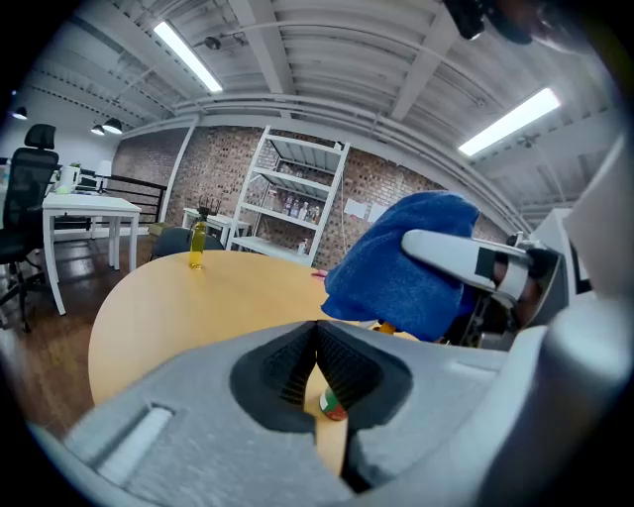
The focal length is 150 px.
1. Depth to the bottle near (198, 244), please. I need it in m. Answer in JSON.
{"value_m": 0.40}
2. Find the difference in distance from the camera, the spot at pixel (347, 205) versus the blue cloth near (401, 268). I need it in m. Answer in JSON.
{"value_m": 1.97}
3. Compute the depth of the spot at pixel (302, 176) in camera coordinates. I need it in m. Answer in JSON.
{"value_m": 2.08}
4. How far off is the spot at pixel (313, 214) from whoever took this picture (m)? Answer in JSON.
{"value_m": 1.66}
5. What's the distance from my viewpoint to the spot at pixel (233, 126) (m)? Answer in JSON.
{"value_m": 2.01}
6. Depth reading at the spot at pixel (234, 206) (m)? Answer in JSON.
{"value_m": 2.21}
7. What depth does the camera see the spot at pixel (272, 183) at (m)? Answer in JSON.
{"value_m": 2.03}
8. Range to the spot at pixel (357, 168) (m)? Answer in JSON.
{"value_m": 2.02}
